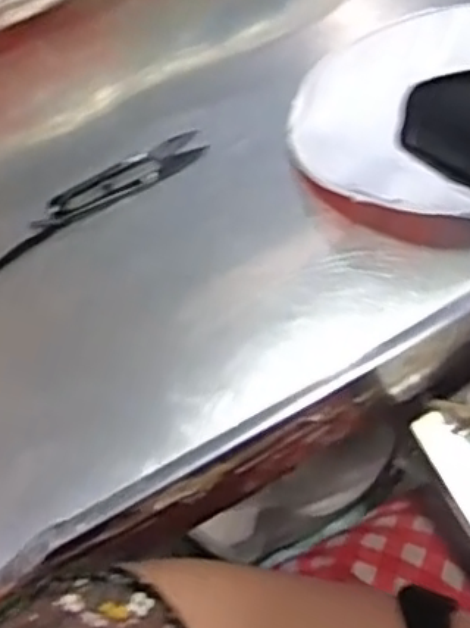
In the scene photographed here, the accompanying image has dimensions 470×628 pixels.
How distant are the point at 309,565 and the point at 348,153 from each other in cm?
28.1

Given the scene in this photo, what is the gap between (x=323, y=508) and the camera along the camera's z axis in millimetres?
1010

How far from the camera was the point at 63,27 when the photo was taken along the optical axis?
58.7 centimetres

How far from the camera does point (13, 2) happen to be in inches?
20.55

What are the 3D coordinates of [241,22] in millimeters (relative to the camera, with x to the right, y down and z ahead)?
(5, -223, 620)

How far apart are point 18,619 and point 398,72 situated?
35.1 centimetres

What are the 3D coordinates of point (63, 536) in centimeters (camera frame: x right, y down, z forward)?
(-7.0, 8.9, 37.6)

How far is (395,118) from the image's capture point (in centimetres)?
49.1

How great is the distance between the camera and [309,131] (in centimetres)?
51.1

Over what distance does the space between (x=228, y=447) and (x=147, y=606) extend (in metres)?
0.072

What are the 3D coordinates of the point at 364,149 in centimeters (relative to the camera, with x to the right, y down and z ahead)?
(7.8, -10.0, 49.2)

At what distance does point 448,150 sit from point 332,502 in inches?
23.86

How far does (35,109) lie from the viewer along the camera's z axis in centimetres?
61.2

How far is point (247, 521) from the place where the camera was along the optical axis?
3.395 feet

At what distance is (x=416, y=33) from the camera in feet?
1.618

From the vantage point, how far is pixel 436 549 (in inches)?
23.25
